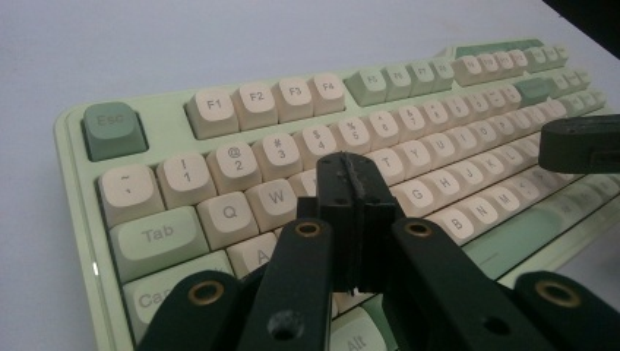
Input: Estimate the camera's range to the spot at pixel <550, 221>. I need it in cm.
Output: 15.8
Input: Say the depth of the spot at pixel <32, 163>. I need it in cm.
Output: 13.6
Input: I'm wondering how far the spot at pixel <183, 60> is from the spot at pixel <32, 163>. I need it in cm.
Output: 9.7
Input: Compute the depth of the spot at pixel <183, 60> in camera coordinates. I need it in cm.
Output: 19.4
Input: Estimate the distance between the camera and the spot at pixel <247, 56>. I need it in cm.
Output: 21.2
